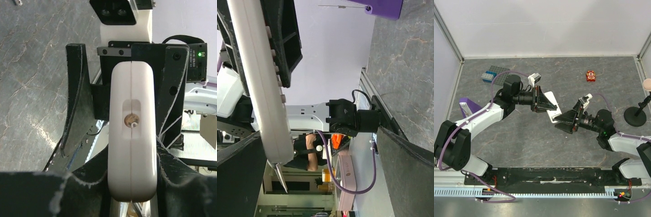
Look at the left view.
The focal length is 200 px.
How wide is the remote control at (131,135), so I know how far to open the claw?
From the image, the width of the remote control at (131,135) is estimated at 1.6 centimetres.

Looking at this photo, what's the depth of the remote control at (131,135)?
The remote control at (131,135) sits 6.7 centimetres from the camera.

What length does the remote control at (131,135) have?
Tip to tip, the remote control at (131,135) measures about 5.1 centimetres.

